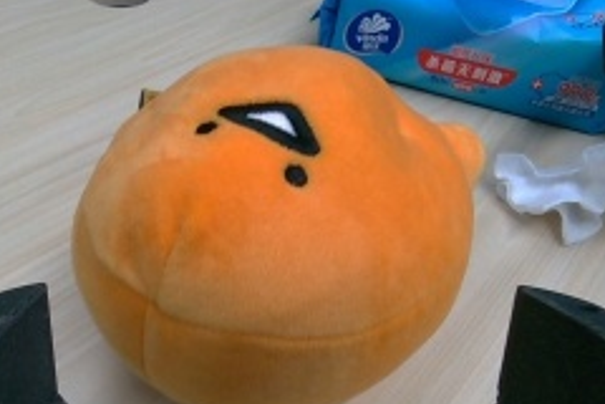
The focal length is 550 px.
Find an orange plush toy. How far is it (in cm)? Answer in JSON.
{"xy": [276, 218], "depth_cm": 12.5}
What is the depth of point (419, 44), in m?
0.34
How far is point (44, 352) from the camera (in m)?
0.09
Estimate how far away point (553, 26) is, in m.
0.32
